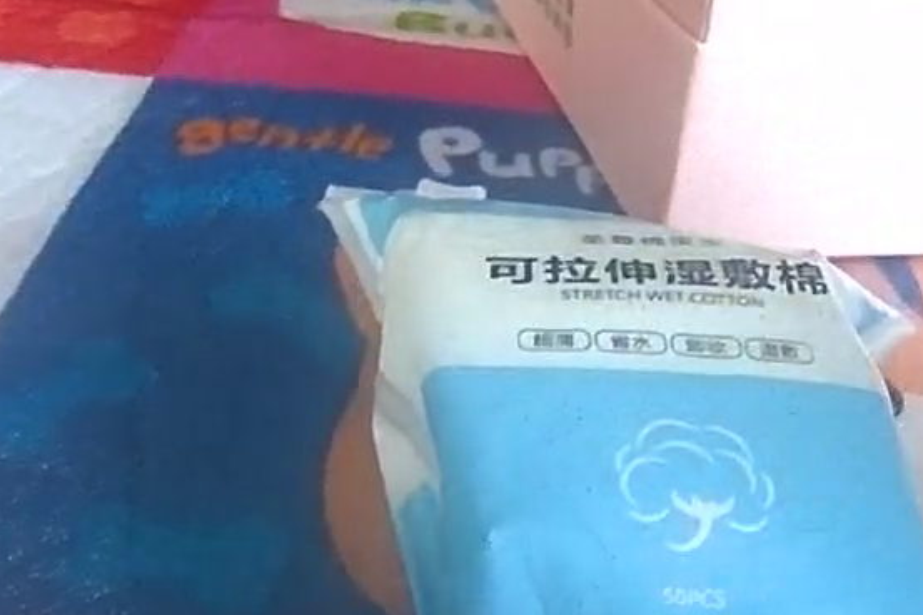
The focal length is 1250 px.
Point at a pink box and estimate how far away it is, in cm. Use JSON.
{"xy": [798, 109], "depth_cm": 25.7}
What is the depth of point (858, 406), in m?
0.15
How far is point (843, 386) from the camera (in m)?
0.15
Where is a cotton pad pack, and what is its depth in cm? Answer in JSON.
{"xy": [668, 555], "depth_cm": 13.8}
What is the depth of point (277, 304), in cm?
24.1
